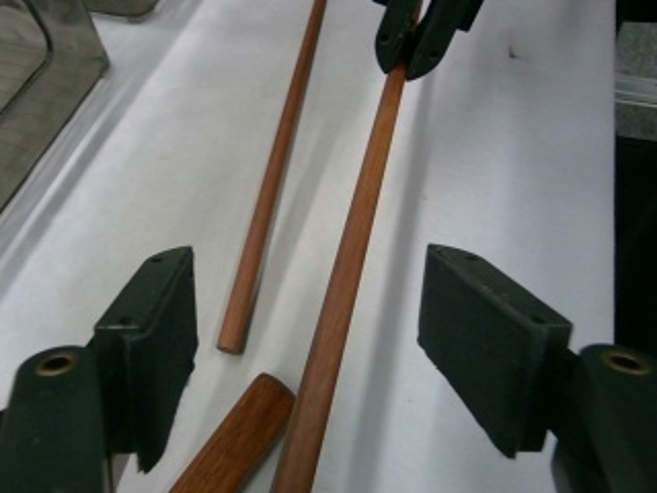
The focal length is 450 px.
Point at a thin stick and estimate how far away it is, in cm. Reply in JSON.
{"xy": [233, 454], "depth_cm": 13.1}
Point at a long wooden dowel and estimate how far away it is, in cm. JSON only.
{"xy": [239, 313], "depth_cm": 15.7}
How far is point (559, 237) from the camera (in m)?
0.169
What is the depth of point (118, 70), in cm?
23.7
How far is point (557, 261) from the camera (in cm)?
16.4
